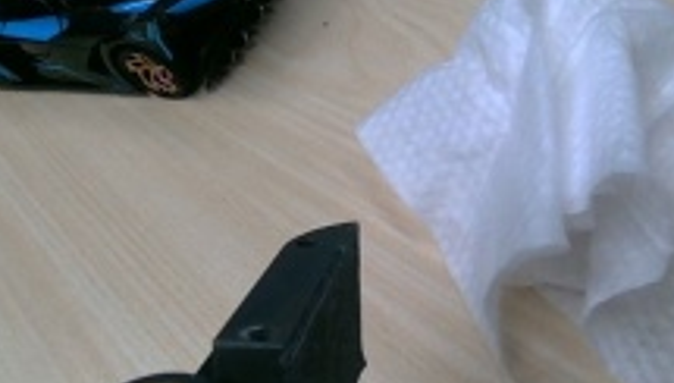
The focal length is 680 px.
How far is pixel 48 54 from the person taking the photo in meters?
0.238

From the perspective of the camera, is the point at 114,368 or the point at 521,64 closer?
the point at 521,64

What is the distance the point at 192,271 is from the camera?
18.3 centimetres

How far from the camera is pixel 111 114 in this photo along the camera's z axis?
23.7 centimetres

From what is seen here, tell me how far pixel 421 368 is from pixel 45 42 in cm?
16.4

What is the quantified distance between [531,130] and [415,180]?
0.034 m

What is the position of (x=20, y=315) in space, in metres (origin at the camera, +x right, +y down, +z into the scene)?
(-0.082, 0.033, 0.197)

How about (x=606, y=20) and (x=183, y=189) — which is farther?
(x=183, y=189)

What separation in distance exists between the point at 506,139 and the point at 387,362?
0.056 meters

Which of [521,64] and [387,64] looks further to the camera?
[387,64]

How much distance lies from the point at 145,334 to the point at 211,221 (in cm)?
3.4

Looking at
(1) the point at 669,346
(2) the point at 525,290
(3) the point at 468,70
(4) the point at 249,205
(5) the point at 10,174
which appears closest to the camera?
(1) the point at 669,346

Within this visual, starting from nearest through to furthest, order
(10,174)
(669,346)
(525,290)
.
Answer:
1. (669,346)
2. (525,290)
3. (10,174)

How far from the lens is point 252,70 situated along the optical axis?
0.224 meters

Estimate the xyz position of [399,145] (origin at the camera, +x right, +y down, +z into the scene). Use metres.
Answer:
(0.016, -0.011, 0.166)

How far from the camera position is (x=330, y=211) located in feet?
0.581

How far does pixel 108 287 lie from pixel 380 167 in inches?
3.15

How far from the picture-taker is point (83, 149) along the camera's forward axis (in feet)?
0.757

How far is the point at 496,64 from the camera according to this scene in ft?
0.517

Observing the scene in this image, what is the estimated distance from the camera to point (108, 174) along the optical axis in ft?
0.719

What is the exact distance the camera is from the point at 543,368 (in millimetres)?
131

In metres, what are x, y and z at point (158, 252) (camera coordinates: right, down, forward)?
(-0.046, 0.016, 0.191)

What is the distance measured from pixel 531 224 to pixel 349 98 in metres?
0.088
